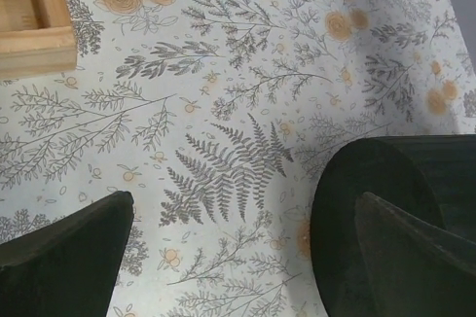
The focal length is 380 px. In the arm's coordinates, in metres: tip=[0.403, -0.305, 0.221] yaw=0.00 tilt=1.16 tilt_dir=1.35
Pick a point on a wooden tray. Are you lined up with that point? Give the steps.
Wooden tray: at (3, 16)
Spot straight below the gripper: (140, 222)
Gap right in the picture ≈ -0.124 m
Gap up in the picture ≈ 0.166 m
Picture right, in the arm's axes = (cos(yaw), sin(yaw)) = (cos(0.00), sin(0.00)) = (1.000, 0.000)
Picture up, in the arm's axes = (-sin(yaw), cos(yaw)) = (0.000, 1.000)
Move = gap right × picture right + gap up × picture up = -0.124 × (1.000, 0.000) + 0.166 × (0.000, 1.000) = (-0.124, 0.166) m
Target = tip + move = (0.403, -0.305) + (-0.124, 0.166) = (0.279, -0.139) m
Length of the move = √((-0.124)² + 0.166²) = 0.207 m
Lined up (within 0.02 m)? 0.207 ≥ 0.02, so no
